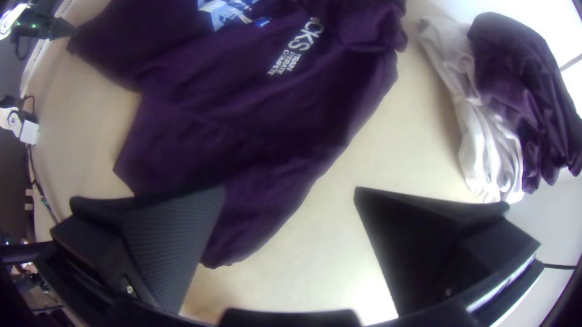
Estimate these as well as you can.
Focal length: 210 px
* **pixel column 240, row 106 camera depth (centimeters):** 22.5
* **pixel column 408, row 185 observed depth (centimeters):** 22.4
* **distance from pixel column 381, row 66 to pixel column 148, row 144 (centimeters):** 29.8
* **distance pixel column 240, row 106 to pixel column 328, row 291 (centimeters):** 24.0
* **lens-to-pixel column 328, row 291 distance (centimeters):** 19.5
